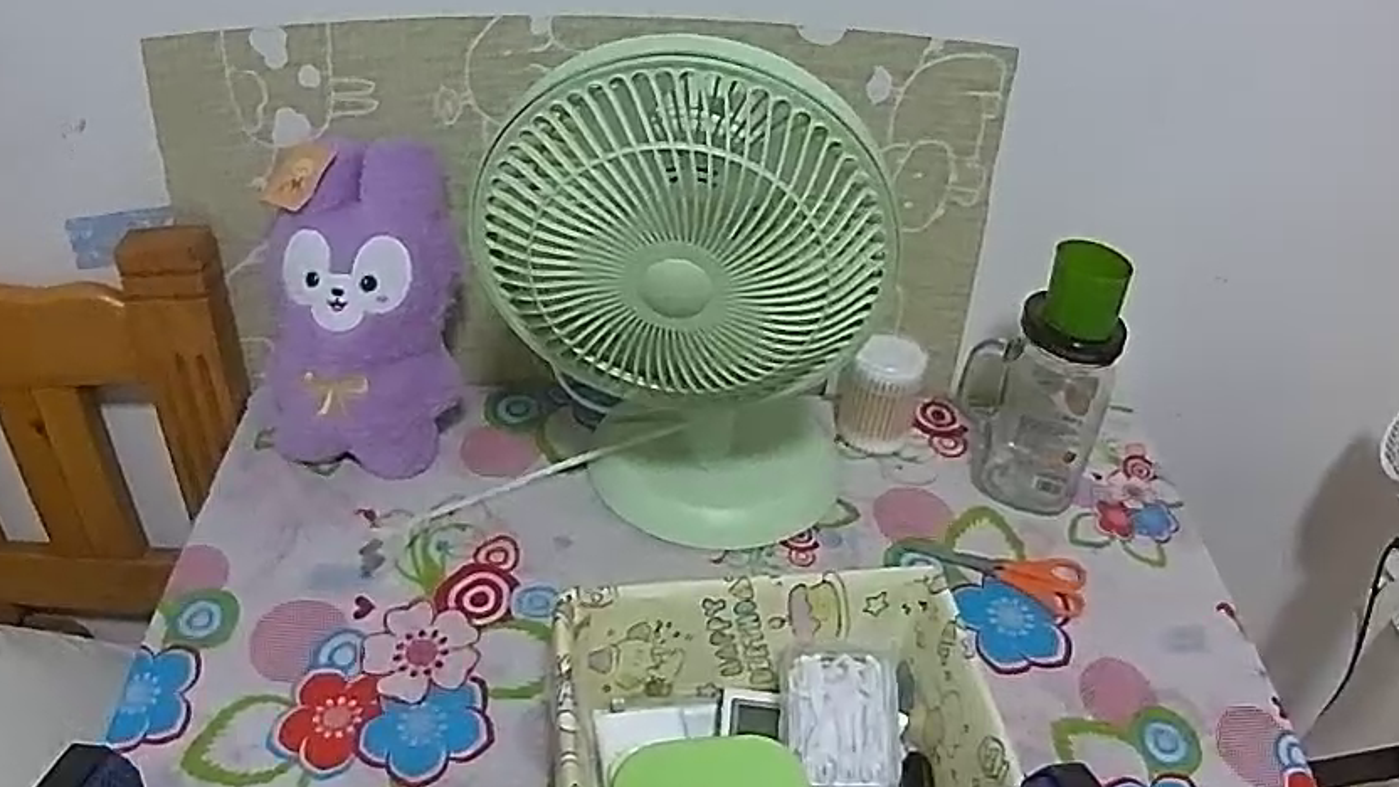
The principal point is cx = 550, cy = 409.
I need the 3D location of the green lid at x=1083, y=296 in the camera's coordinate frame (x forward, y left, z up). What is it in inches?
22.7, -12.5, 3.9
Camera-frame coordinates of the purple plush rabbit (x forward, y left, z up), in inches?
26.4, 5.3, 2.0
